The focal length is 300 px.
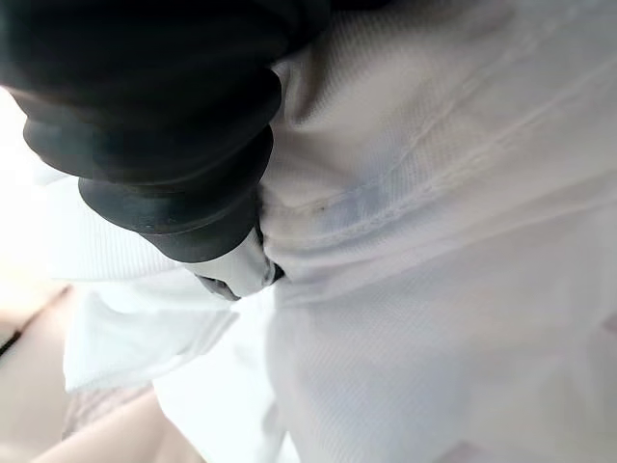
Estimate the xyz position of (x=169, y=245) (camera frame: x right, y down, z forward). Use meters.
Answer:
(-0.029, 0.000, 0.072)

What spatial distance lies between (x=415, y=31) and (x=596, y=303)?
0.109 meters

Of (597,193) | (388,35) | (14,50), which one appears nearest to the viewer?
(14,50)

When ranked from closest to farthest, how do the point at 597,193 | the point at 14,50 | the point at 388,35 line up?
the point at 14,50 < the point at 388,35 < the point at 597,193

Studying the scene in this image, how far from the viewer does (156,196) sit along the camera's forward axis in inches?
2.65

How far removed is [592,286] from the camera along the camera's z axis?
10.3 cm

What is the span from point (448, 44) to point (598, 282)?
0.309 ft

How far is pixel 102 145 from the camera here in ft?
0.183

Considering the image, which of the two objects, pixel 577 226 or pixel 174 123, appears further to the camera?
pixel 577 226

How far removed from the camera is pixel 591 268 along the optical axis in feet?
0.332

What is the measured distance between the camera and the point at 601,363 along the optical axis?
0.107m

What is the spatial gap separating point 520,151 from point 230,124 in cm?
7.8

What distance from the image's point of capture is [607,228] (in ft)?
0.320

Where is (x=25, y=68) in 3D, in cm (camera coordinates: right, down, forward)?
(-3.9, -2.6, 4.4)

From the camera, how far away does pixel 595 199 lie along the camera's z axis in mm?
95

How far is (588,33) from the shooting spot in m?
0.077

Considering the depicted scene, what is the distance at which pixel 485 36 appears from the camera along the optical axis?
74 millimetres

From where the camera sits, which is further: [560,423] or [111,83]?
[560,423]

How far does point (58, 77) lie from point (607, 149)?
135mm

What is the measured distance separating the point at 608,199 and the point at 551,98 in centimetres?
4.0

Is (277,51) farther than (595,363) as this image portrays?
No

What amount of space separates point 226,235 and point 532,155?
0.284ft

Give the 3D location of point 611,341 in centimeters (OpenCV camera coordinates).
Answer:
(11.1, 3.3, 10.5)
